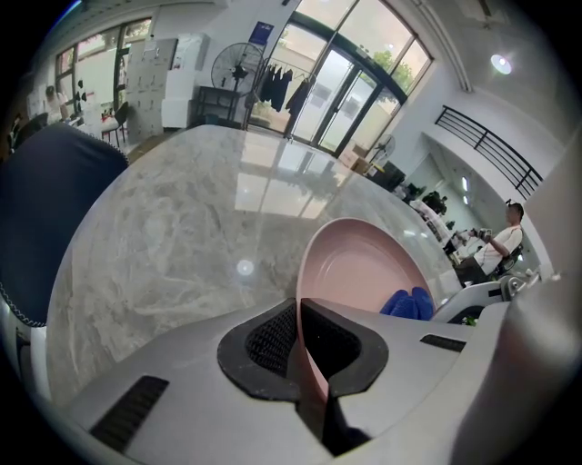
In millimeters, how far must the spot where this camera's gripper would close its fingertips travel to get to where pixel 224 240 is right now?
94

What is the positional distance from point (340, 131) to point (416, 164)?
349.6 centimetres

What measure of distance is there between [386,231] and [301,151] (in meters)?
0.34

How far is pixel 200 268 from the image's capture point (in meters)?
0.10

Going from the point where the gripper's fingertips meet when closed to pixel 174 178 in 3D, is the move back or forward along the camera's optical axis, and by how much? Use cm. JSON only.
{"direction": "forward", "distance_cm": 3.3}

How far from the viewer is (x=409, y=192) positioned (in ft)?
15.40

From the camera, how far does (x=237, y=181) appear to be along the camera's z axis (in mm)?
190

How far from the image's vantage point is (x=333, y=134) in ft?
10.12

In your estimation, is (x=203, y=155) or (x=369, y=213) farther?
(x=369, y=213)

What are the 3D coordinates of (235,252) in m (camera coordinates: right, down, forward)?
(-0.059, 0.019, 0.127)

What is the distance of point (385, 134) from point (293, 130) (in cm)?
258.1

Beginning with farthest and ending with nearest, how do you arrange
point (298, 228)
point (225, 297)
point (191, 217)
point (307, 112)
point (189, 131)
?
point (307, 112) > point (189, 131) > point (298, 228) > point (191, 217) > point (225, 297)

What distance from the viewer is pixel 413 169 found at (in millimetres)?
4090

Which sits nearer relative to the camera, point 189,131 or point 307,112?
point 189,131

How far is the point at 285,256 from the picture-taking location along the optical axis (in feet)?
0.48

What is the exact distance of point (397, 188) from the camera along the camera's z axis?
3.73 meters

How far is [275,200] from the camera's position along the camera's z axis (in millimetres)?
197

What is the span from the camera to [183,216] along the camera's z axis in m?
0.12

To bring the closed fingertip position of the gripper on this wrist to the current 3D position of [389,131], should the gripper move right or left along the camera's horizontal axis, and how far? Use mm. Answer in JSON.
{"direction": "right", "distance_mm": 2605}

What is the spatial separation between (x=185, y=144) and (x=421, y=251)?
2.153ft

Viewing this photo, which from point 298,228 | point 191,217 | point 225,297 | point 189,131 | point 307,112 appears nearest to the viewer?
point 225,297

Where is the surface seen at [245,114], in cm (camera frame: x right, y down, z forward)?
(-95.1, -220.5, 204.1)

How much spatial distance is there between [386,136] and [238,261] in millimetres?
4620

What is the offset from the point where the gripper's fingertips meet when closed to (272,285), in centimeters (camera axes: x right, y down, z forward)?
(-2.9, -0.5, 0.9)

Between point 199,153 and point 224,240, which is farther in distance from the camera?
point 199,153

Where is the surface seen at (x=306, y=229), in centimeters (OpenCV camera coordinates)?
(1.5, -0.4, 18.8)
